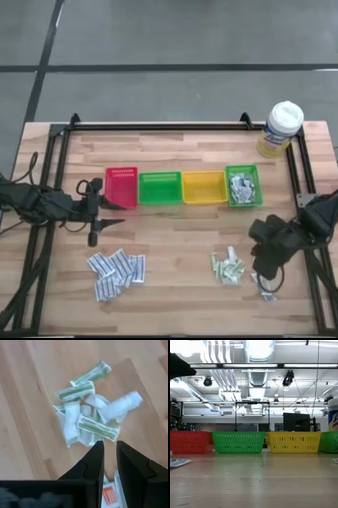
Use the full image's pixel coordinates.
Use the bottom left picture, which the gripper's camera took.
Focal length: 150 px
TCP approach offset of the white-red sachet seen at (108, 491): 5.6 centimetres
the white-red sachet seen at (108, 491) vert. offset from the gripper's centerline, wrist cam: down 9.6 centimetres
